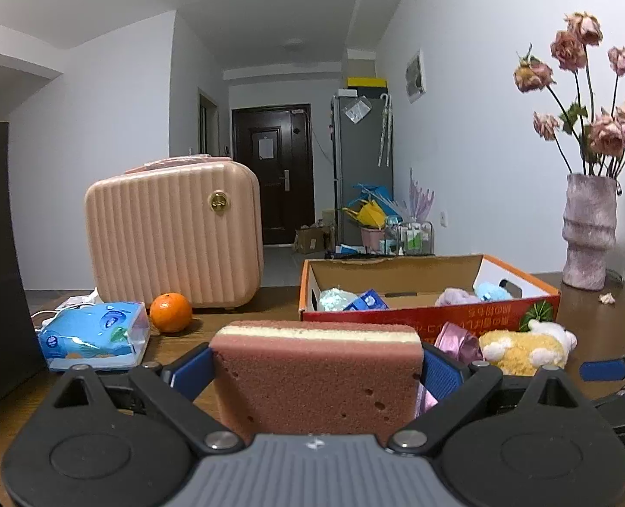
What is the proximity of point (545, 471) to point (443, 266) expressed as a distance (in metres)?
0.536

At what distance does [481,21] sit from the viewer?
1058 millimetres

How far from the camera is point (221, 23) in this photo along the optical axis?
2.631m

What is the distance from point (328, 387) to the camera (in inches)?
4.96

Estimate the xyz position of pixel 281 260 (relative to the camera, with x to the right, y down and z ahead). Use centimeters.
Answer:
(-38.2, 8.5, 402.0)

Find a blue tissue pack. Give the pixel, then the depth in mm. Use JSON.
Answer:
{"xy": [94, 338], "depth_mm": 307}

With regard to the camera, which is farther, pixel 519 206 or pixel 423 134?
pixel 423 134

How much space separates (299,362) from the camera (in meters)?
0.125

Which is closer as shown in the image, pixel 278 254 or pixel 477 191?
pixel 477 191

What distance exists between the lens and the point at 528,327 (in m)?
0.325

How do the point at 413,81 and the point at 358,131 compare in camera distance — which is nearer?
the point at 413,81

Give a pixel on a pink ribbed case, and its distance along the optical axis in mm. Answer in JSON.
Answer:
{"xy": [173, 233], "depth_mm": 468}

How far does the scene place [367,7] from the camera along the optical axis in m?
2.289

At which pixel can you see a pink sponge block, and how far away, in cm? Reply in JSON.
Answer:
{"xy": [319, 375], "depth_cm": 12.5}

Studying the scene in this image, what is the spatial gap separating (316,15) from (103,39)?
7.140ft

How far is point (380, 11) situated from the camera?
233.1 cm

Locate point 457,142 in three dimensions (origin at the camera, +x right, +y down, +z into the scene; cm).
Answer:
(79.6, -62.0, 157.9)

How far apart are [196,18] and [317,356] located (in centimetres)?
351.5

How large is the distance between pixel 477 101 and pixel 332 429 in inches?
63.83

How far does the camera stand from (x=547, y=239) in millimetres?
911
